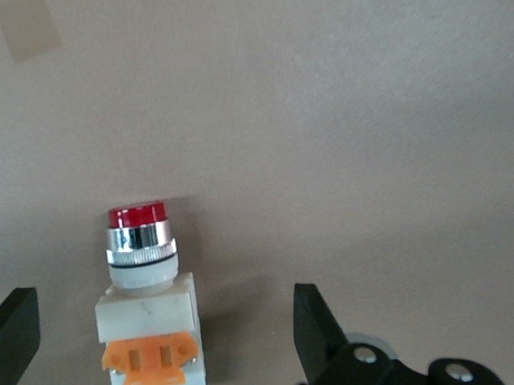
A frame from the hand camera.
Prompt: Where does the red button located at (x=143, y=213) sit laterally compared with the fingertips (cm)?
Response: left 1.1 cm

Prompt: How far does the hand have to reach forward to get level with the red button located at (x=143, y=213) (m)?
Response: 0.012 m

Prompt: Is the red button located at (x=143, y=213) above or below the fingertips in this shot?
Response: above

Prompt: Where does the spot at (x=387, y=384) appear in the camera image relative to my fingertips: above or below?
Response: below

